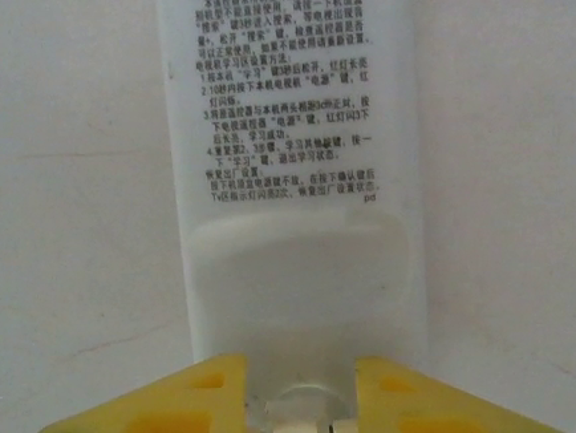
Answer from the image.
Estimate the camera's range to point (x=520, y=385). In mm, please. 117
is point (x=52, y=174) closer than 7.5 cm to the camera no
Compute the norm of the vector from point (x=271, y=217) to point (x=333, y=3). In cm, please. 4
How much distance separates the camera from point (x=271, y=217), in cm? 10
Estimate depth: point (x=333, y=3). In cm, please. 9
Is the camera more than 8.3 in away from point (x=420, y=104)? no
